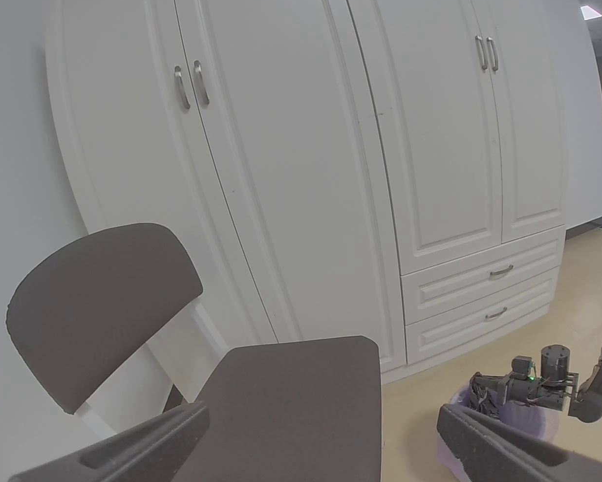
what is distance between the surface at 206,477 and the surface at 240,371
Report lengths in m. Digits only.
0.239
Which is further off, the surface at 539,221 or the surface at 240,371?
surface at 539,221
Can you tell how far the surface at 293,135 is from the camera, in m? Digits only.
0.580
